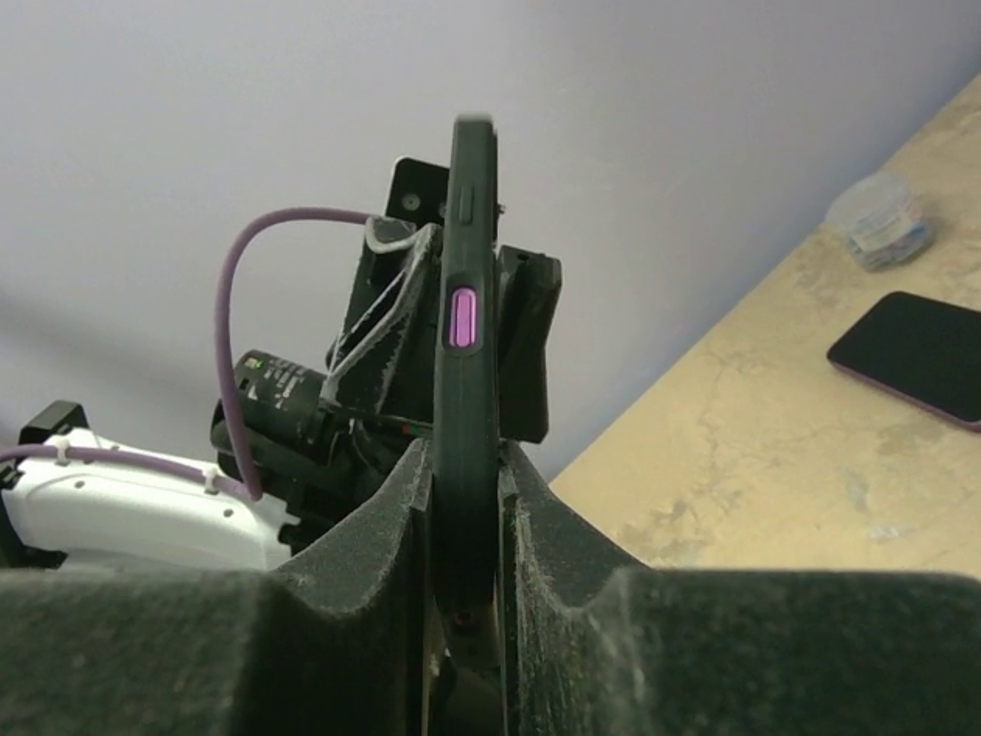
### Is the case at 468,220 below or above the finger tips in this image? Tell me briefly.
The case at 468,220 appears above the finger tips in the image.

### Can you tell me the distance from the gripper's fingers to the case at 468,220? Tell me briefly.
It's 5.1 centimeters.

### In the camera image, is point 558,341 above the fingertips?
Yes.

